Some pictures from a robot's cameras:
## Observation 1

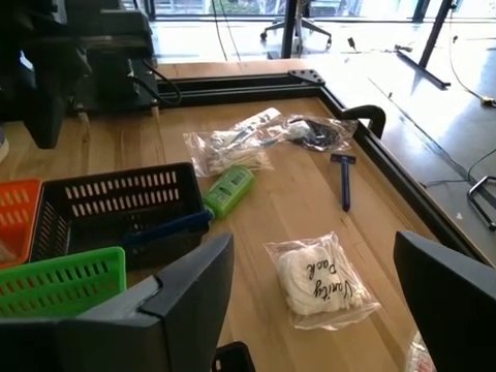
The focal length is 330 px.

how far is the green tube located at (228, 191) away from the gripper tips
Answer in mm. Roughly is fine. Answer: 314
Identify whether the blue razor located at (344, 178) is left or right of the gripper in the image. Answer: right
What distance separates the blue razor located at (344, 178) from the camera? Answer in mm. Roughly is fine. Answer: 474
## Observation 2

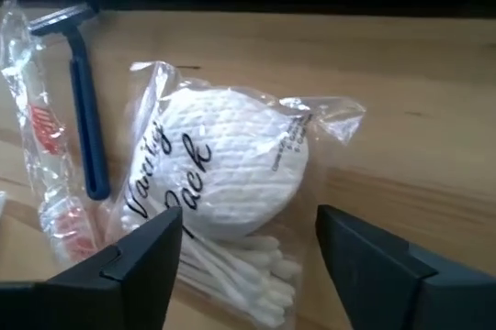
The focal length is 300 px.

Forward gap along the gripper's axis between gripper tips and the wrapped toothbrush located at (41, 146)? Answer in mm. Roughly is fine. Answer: 61
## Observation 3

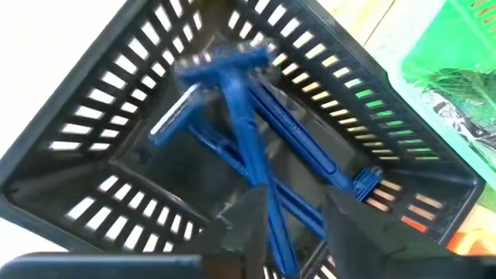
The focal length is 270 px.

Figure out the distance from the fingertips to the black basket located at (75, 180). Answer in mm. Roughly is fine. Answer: 84
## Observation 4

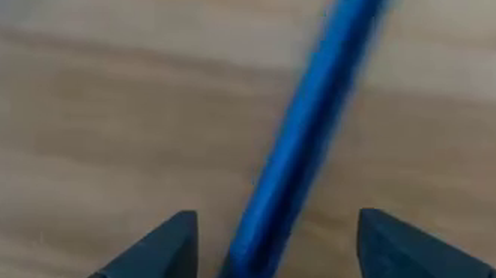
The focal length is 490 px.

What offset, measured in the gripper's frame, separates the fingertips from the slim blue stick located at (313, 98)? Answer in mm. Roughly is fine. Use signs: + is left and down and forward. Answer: (-7, -25, +17)
